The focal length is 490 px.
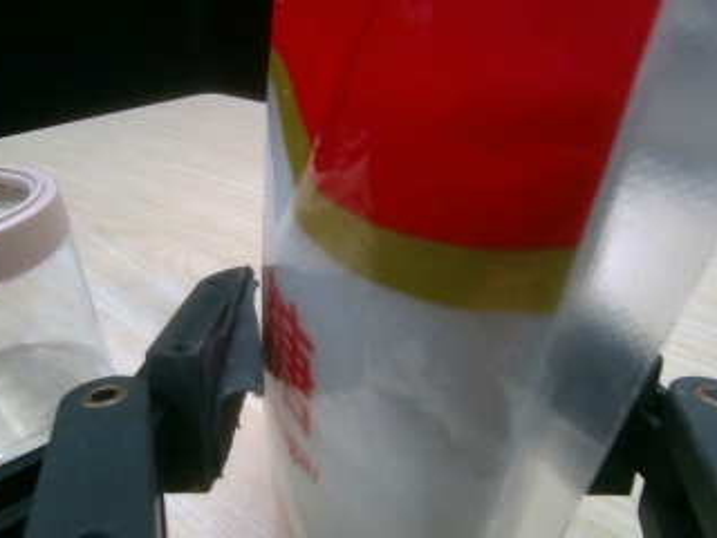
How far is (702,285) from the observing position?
30.2 centimetres

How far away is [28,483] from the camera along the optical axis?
6.0cm

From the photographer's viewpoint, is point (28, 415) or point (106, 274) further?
point (106, 274)

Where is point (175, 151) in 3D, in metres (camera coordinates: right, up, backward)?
(-0.189, 0.122, -0.494)

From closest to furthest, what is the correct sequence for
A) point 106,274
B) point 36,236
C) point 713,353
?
point 36,236 → point 713,353 → point 106,274

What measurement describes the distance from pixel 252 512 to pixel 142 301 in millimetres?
151

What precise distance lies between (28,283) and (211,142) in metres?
0.39

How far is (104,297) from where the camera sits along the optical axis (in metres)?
0.28

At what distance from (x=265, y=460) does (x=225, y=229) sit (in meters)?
0.20

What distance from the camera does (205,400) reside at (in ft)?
0.23

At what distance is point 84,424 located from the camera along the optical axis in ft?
0.20

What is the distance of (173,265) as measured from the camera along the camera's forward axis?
1.001ft

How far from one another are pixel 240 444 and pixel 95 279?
16.5 centimetres

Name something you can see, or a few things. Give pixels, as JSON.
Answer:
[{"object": "pouch", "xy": [464, 225]}]

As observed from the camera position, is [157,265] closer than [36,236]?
No

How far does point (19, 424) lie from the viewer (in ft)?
0.57

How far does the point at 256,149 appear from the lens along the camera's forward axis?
1.648 feet

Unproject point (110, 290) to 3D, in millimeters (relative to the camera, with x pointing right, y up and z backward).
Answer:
(-147, -13, -281)
